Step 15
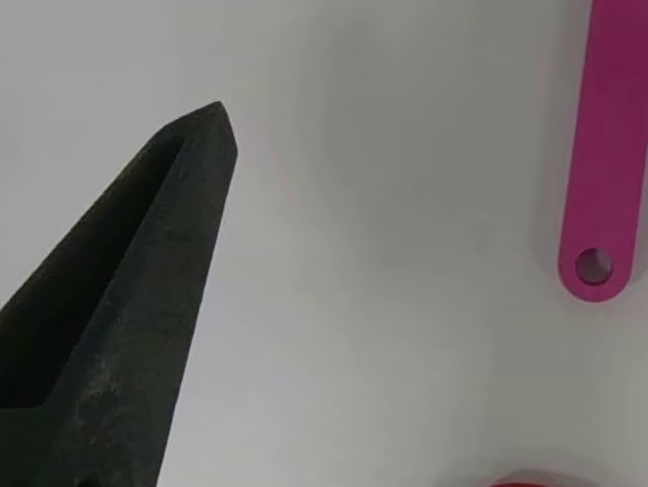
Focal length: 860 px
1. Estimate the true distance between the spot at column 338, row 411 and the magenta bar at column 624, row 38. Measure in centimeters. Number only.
11.7
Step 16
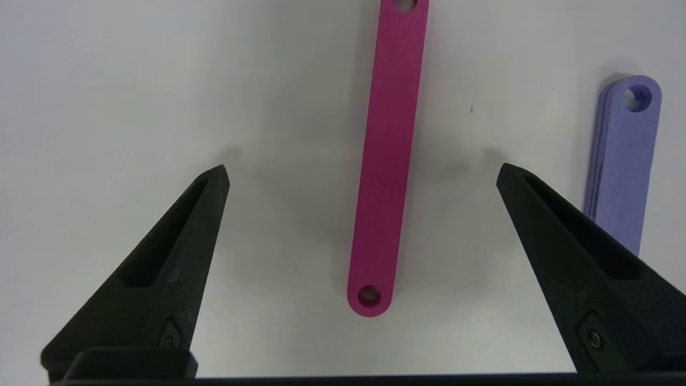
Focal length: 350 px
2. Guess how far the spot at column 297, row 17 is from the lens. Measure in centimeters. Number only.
13.9
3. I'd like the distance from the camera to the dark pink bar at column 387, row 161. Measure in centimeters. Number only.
13.0
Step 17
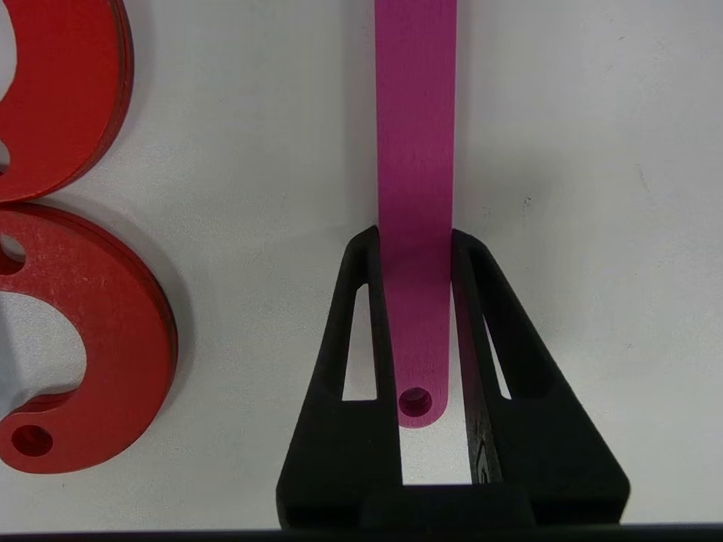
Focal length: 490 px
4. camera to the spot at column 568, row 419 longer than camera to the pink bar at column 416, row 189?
no
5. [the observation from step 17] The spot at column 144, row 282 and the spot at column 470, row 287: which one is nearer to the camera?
spot at column 470, row 287
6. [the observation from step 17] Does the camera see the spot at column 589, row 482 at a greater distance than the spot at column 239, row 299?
no
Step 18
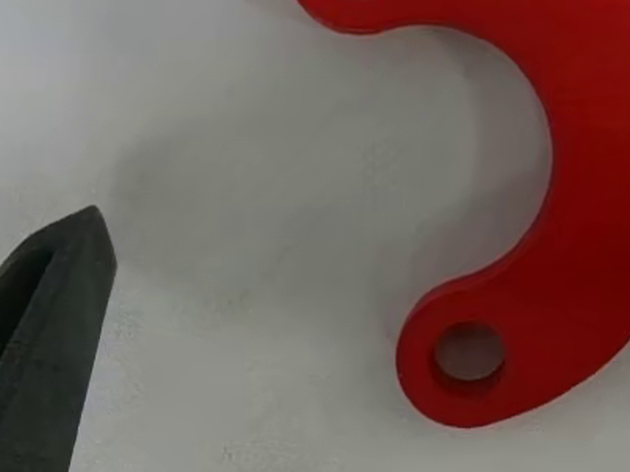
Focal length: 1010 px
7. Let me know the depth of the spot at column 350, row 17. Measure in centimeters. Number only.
12.1
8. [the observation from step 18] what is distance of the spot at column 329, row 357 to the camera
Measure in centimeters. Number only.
13.4
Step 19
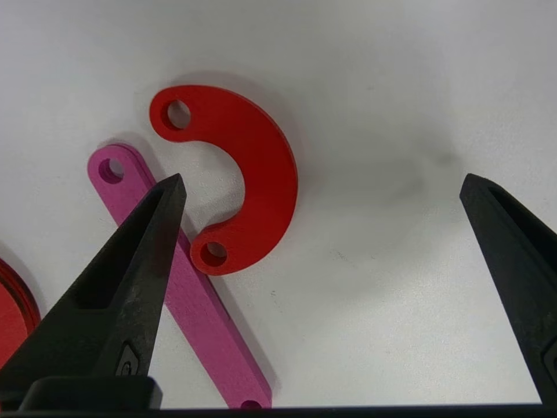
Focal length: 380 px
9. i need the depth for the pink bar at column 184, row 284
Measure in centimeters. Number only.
14.5
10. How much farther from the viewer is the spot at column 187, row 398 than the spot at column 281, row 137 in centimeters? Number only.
4.5
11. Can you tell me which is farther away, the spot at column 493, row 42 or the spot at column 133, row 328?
spot at column 493, row 42
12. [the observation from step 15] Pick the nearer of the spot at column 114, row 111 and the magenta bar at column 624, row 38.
magenta bar at column 624, row 38
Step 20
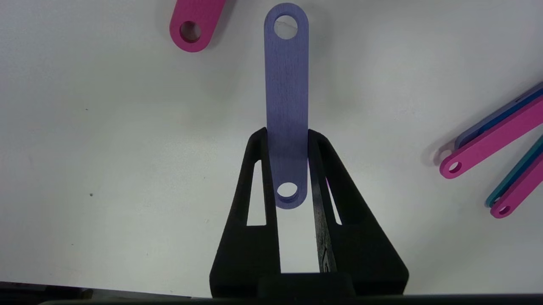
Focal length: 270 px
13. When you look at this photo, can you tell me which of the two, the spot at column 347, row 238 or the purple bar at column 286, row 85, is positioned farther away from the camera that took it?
purple bar at column 286, row 85
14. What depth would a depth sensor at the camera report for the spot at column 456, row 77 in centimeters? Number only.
16.6
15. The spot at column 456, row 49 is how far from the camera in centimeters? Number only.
15.7
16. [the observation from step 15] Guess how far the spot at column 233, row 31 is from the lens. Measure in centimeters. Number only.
23.2
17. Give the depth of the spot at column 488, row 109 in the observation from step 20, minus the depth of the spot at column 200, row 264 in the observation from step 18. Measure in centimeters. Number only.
5.0
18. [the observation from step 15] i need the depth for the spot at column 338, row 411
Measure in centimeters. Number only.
22.6
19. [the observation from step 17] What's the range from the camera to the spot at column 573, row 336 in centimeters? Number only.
13.7
